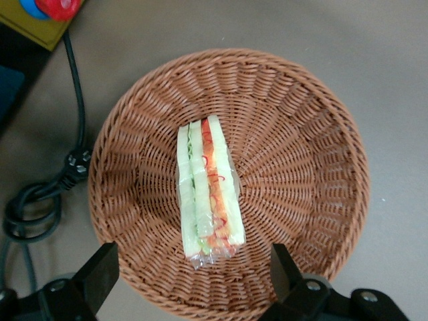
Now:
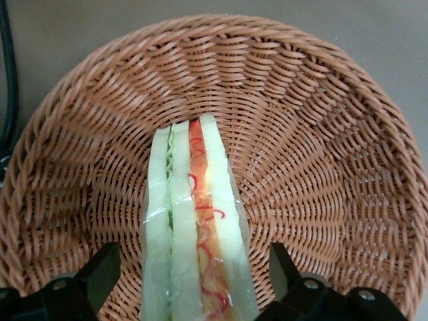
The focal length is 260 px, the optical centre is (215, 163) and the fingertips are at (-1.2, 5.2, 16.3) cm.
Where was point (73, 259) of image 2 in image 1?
[131, 216]
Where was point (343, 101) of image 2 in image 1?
[306, 100]
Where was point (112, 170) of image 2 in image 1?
[151, 157]
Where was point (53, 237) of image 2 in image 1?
[118, 201]
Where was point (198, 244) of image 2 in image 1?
[210, 195]
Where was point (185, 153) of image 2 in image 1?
[199, 142]
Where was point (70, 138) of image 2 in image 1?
[125, 137]
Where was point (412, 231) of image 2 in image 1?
[355, 187]
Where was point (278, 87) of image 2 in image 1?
[262, 91]
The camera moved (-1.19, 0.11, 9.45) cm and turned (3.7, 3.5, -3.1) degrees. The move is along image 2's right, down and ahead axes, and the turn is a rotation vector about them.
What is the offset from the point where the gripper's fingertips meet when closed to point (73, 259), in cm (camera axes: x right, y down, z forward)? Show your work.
Same point in image 1: (131, 216)
Lens distortion: small
With the camera's turn undone = (131, 216) rotated by (-3.7, -3.5, 3.1) degrees = (108, 230)
Parallax in x = 108 - 73 = 35 px
Pixels from centre = 108 - 215 = -107 px
Depth = (focal length * move right - pixels from centre * move ahead) / parallax = (260 * (-1.19) - (-107) * 9.45) / 35 = (-309.4 - (-1011.15)) / 35 = 701.75 / 35 = 20.1 cm
Right of the camera = (x - centre x) * depth / focal length = (73 - 215) * 20.1 / 260 = -11.0 cm
Down from the camera = (y - centre y) * depth / focal length = (259 - 163) * 20.1 / 260 = 7.4 cm
Offset = (right, down, depth) - fingertips = (-11.0, 7.4, 20.1) - (-1.2, 5.2, 16.3) = (-9.8, 2.2, 3.8) cm
Between the fingers? no
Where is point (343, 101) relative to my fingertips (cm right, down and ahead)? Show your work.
Same point in image 1: (306, 100)
Lens distortion: small
With the camera's turn undone = (306, 100) rotated by (-3.7, -3.5, 3.1) degrees = (290, 123)
Parallax in x = 290 - 343 = -53 px
Pixels from centre = 290 - 215 = 75 px
Depth = (focal length * move right - pixels from centre * move ahead) / parallax = (260 * (-1.19) - 75 * 9.45) / (-53) = (-309.4 - 708.75) / (-53) = -1018.15 / (-53) = 19.2 cm
Right of the camera = (x - centre x) * depth / focal length = (343 - 215) * 19.2 / 260 = 9.5 cm
Down from the camera = (y - centre y) * depth / focal length = (101 - 163) * 19.2 / 260 = -4.6 cm
Offset = (right, down, depth) - fingertips = (9.5, -4.6, 19.2) - (-1.2, 5.2, 16.3) = (10.7, -9.8, 2.9) cm
Between the fingers? no
